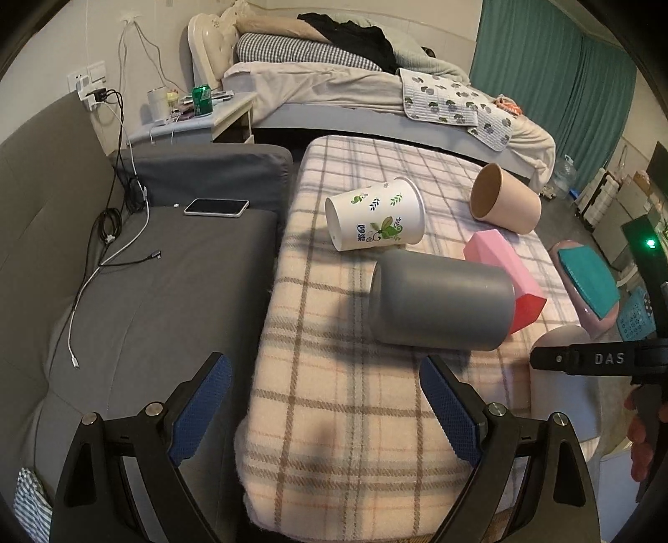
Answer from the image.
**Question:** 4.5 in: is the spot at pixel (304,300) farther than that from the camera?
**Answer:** yep

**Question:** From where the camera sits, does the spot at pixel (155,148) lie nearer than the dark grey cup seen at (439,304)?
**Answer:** nope

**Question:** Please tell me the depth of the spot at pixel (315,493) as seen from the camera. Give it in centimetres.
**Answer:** approximately 12.8 cm

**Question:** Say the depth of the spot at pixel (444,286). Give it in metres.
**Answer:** approximately 0.153 m

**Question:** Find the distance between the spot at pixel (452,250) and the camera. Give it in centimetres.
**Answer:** approximately 27.3 cm

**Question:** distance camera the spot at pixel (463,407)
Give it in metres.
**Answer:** approximately 0.071 m

